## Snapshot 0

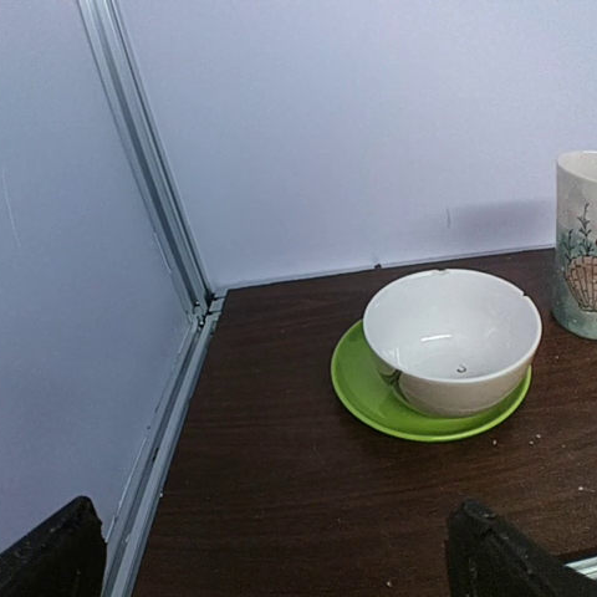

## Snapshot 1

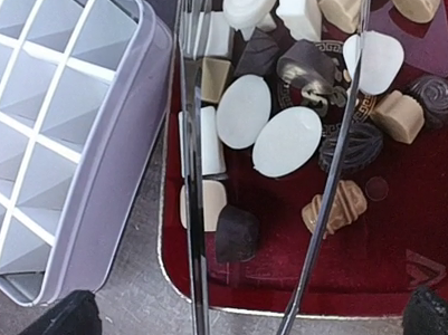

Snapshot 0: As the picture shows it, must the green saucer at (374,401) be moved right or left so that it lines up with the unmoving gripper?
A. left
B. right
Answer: A
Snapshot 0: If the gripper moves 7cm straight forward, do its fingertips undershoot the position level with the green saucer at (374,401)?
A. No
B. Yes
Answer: B
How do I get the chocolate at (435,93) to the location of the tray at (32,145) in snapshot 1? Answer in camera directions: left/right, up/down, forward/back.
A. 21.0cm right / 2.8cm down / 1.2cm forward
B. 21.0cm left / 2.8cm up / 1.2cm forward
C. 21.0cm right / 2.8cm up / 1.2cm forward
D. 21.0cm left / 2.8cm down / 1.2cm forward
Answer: D
